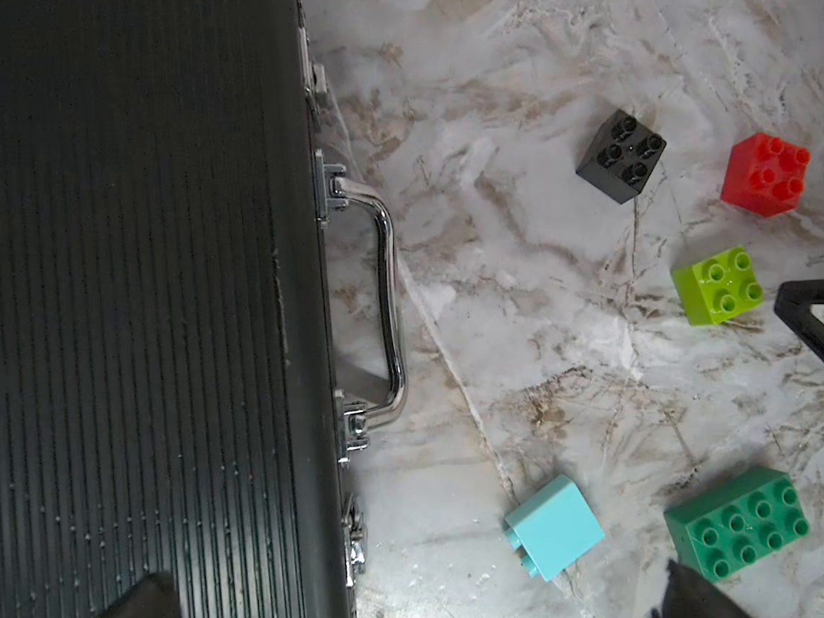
How far do the fingertips need to slide left or right to match up with the black case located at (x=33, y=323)?
1: 5.6 in right
2: 5.6 in left
Answer: 2
How much more must the gripper move forward for its fingers to be level with the black case?
1: 3.9 in
2: 6.4 in
3: 10.7 in
Answer: 1
